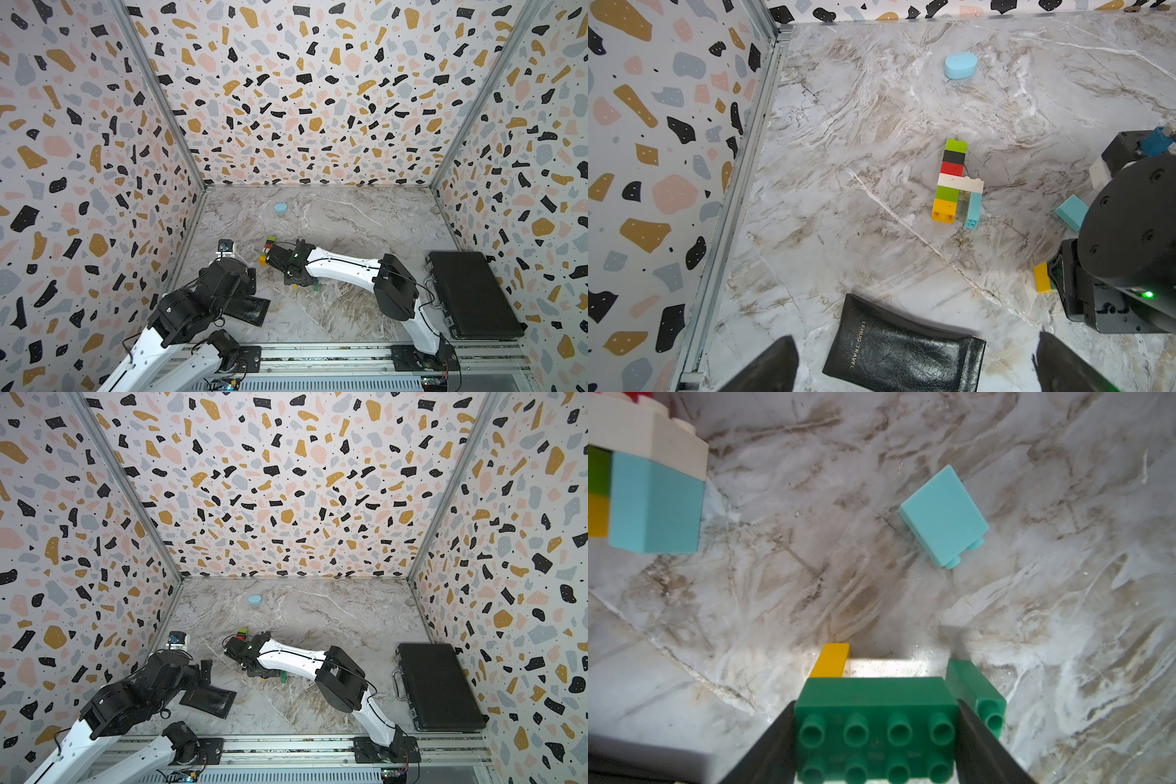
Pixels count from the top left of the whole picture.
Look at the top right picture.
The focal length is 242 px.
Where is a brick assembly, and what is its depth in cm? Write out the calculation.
Position in the image: (951, 183)
Edges: (938, 178), (983, 187)
Size in the image = sqrt((983 - 938)^2 + (187 - 178)^2) = 46 px
True size: about 6.4 cm
Depth = focal length * true size / size in the image = 242 * 6.4 / 46 = 33.7 cm
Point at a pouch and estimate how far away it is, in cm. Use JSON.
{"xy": [904, 359], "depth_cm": 28.0}
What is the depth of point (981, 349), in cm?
28.4
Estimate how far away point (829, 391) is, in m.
0.29
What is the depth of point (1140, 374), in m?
0.28
